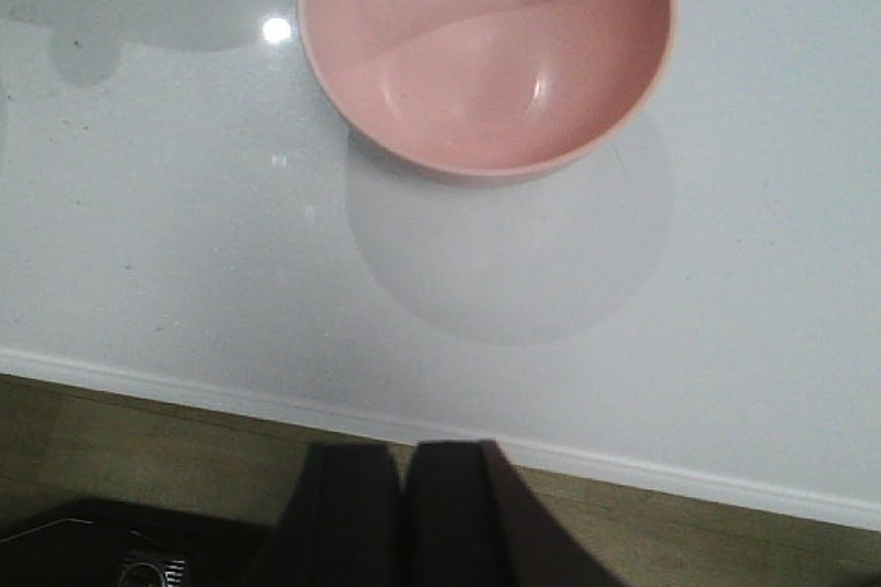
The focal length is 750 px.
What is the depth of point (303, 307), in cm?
30.3
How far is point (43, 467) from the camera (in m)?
1.063
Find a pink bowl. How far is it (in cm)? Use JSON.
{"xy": [480, 63], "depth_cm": 31.8}
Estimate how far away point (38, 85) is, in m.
0.327
